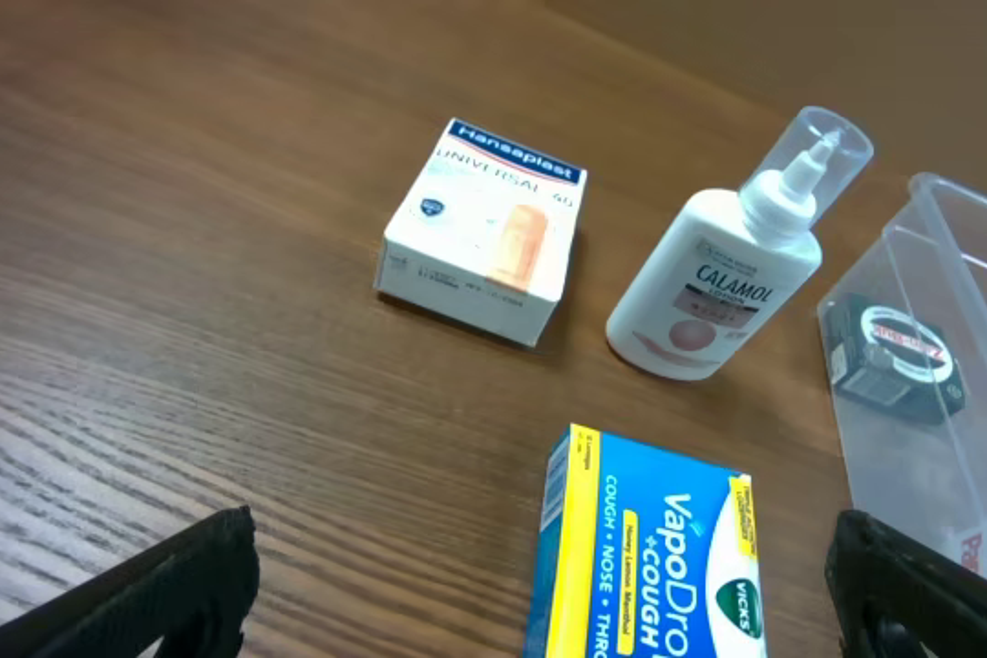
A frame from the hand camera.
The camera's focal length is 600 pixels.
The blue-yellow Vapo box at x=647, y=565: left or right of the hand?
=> right
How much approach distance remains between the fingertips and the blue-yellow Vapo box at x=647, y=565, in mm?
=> 76
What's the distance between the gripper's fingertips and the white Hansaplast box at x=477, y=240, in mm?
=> 185
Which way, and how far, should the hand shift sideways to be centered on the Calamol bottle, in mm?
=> right by 76
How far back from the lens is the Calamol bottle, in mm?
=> 239
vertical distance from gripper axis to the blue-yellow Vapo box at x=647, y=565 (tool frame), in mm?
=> down by 89
